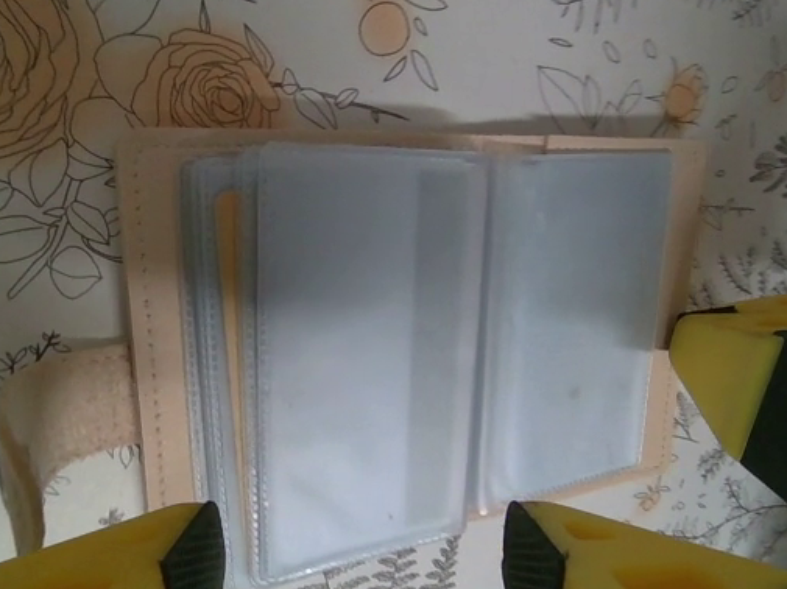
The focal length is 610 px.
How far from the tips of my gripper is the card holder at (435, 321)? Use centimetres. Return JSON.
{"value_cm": 6.0}
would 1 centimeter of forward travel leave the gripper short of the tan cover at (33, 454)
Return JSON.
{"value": true}
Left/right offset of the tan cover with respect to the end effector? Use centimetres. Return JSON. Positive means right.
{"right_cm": -6.3}
